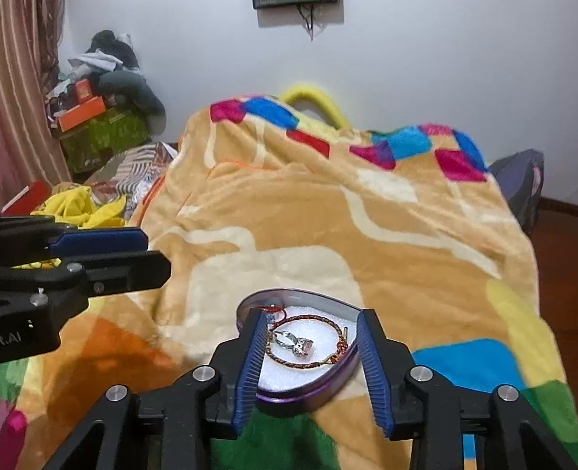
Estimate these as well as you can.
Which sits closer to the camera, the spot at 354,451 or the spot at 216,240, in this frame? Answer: spot at 354,451
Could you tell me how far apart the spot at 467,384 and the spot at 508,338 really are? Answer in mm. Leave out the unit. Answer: 66
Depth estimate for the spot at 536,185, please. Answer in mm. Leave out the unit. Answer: 963
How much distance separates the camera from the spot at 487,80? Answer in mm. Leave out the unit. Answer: 1010
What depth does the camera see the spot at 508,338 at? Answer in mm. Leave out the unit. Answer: 193
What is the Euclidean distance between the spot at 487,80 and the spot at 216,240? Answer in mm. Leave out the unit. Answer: 1410
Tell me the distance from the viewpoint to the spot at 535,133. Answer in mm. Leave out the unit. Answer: 1053
